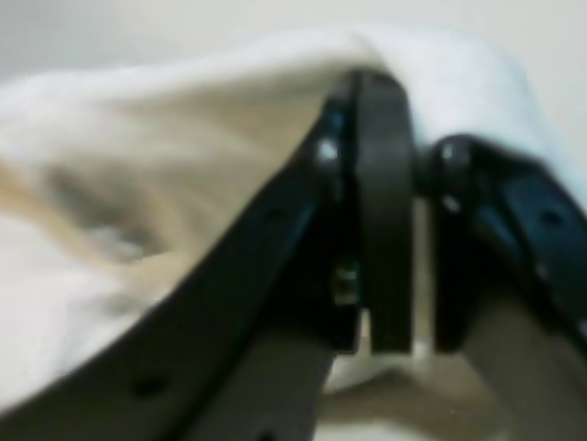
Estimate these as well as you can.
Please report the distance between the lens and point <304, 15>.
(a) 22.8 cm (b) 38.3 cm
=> b
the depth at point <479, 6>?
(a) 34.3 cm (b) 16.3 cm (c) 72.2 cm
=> a
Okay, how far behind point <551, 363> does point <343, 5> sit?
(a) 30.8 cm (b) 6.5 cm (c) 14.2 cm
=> a
